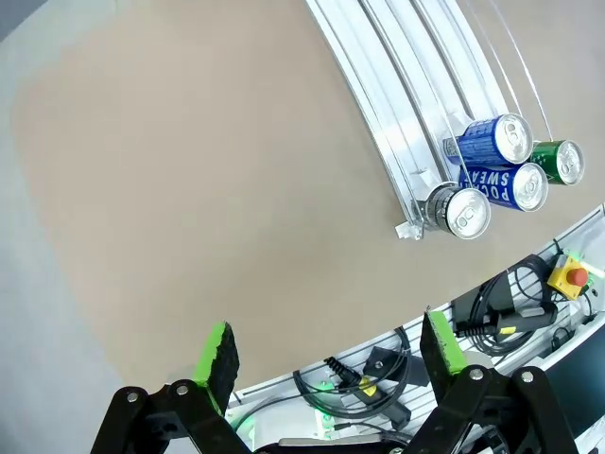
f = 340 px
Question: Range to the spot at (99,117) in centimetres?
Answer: Its depth is about 40.8 cm.

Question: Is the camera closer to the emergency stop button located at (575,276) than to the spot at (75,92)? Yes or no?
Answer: no

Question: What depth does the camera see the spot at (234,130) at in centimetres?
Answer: Looks like 41.9 cm.

